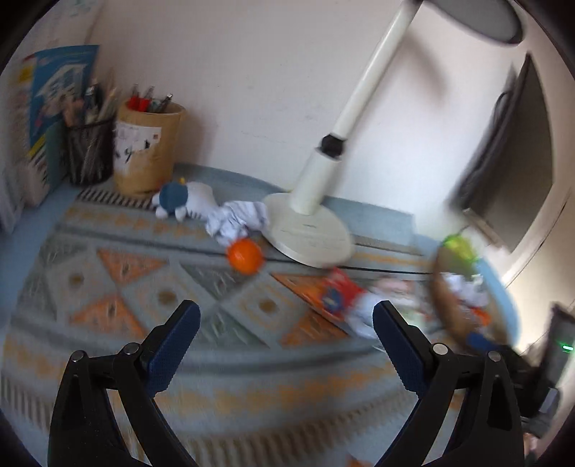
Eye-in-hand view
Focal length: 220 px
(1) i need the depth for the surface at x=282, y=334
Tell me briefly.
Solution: Roughly 197 millimeters from the viewpoint.
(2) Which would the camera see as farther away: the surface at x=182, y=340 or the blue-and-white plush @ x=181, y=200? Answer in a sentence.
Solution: It's the blue-and-white plush @ x=181, y=200.
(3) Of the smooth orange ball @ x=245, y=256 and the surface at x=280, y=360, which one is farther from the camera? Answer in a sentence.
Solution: The smooth orange ball @ x=245, y=256 sits farther back.
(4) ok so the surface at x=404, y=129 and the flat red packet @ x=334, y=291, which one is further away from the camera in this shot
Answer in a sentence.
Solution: The surface at x=404, y=129 lies farther out.
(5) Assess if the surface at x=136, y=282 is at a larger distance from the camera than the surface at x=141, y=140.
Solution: no
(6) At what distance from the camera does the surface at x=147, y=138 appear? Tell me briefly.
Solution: Roughly 199 millimeters from the viewpoint.
